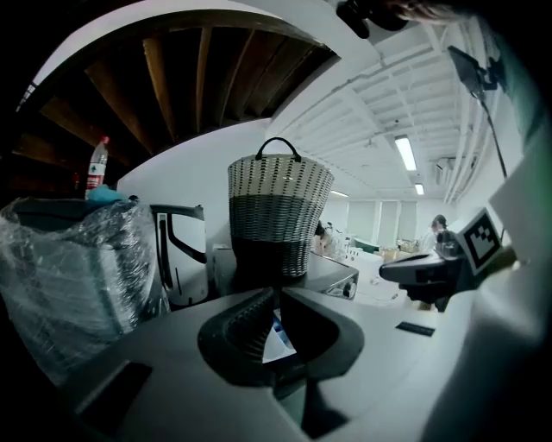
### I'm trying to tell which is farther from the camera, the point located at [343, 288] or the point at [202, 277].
point at [202, 277]

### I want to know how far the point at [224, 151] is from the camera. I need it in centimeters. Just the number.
143.4

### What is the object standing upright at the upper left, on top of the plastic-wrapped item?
A plastic bottle with a red cap

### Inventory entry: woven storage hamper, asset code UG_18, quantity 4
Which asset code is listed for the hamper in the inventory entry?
UG_18

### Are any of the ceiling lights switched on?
Yes, there are bright ceiling lights on at the right.

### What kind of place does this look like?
It looks like an indoor workspace with white walls, an exposed white ceiling and wooden beams on one side.

